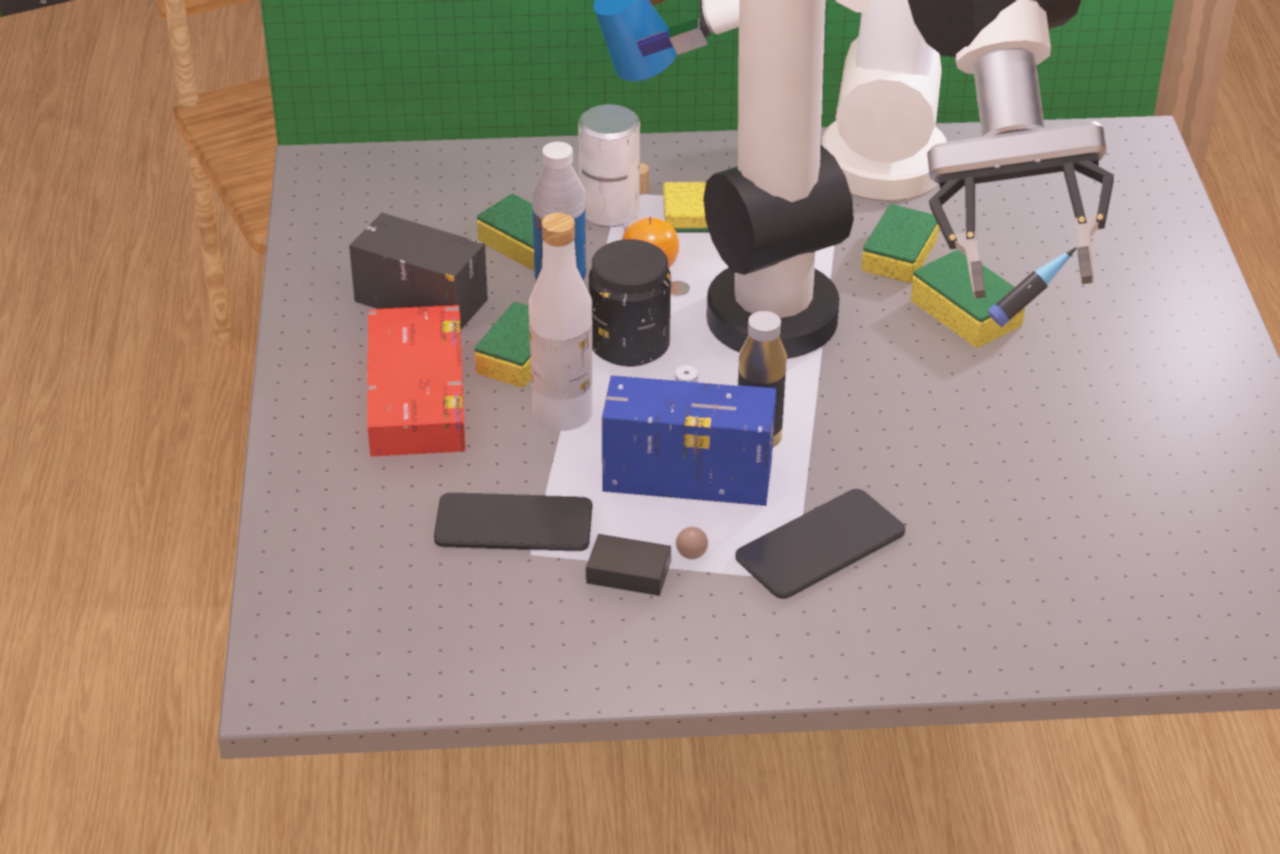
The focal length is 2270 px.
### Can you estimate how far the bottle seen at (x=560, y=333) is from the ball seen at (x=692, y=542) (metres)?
0.24

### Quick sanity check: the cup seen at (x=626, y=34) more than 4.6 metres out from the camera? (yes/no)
No.

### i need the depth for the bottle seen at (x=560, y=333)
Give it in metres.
2.17

